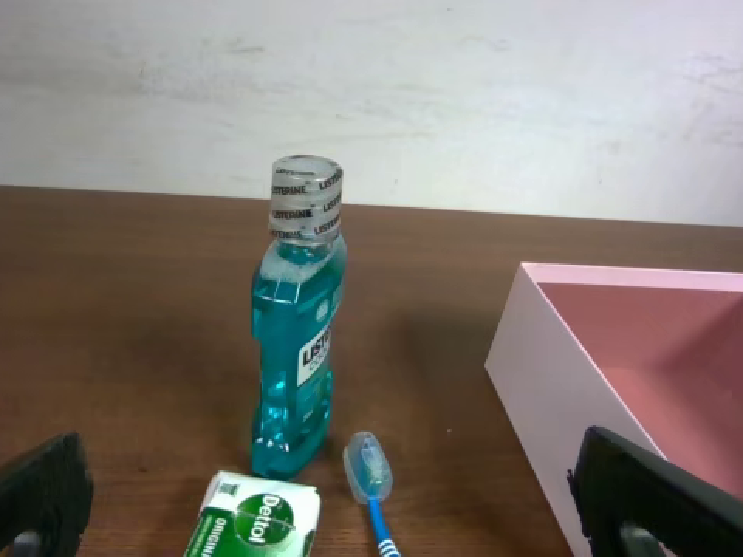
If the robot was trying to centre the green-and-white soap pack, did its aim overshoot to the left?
no
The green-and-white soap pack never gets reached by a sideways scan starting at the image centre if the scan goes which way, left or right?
right
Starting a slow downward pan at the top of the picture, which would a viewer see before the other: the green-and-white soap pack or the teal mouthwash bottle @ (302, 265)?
the teal mouthwash bottle
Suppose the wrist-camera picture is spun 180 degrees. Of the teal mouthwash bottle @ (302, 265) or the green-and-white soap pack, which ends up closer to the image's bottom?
the teal mouthwash bottle
